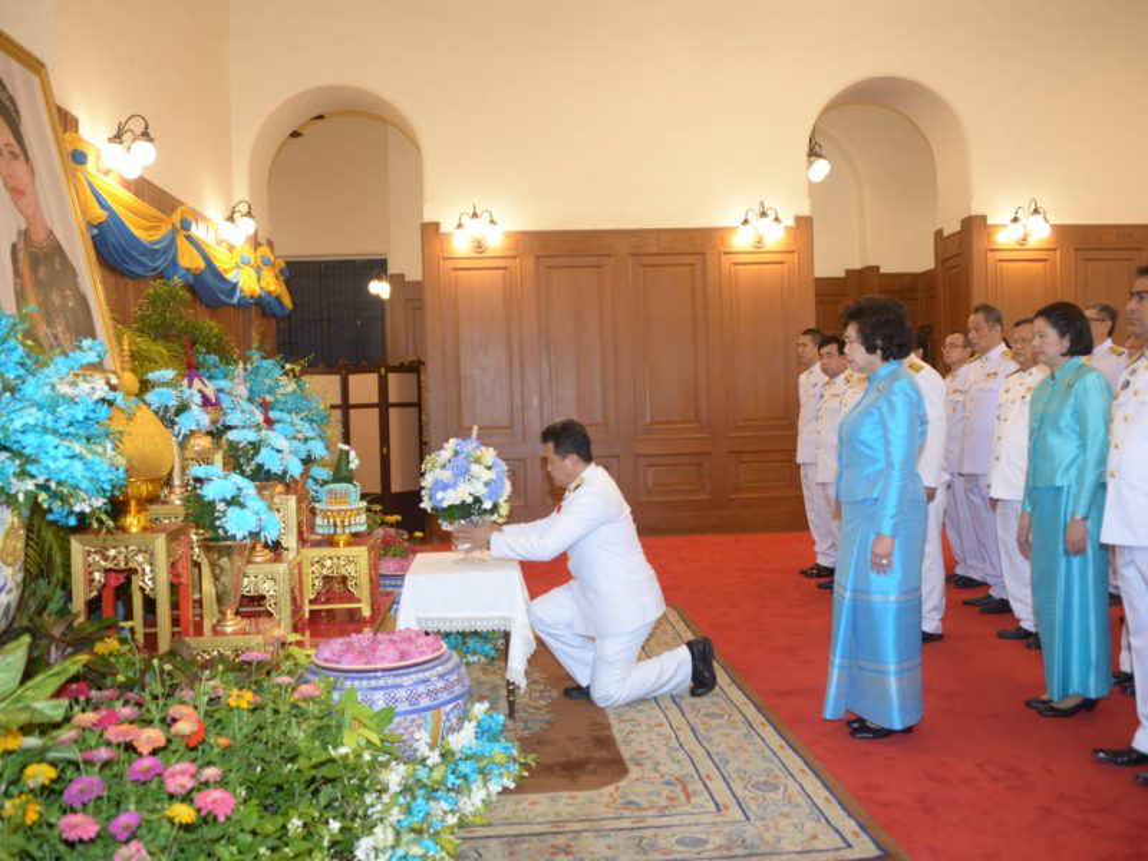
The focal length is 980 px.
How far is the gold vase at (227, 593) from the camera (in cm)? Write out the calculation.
Opposite edges: (227, 541), (225, 634)
Physical size ≈ 38.4 cm
Size in the image = sqrt((227 - 225)^2 + (634 - 541)^2) = 93 px
Depth = focal length * physical size / size in the image = 980 * 38.4 / 93 = 404.6 cm
